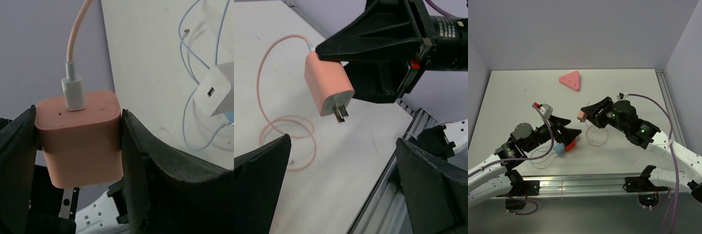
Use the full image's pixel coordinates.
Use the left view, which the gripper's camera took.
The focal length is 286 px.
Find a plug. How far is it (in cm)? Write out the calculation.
Position in the image: (78, 146)
Edge pixels: (40, 145), (119, 135)
Size in the image = √((119 - 40)² + (145 - 135)²) = 80 px
Physical size ≈ 3.8 cm
Distance = focal length · physical size / size in the image = 286 · 3.8 / 80 = 13.6 cm
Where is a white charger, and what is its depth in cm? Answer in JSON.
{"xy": [233, 87], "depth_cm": 26.1}
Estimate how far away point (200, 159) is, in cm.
50.3
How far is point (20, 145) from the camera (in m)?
0.108
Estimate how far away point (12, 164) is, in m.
0.098
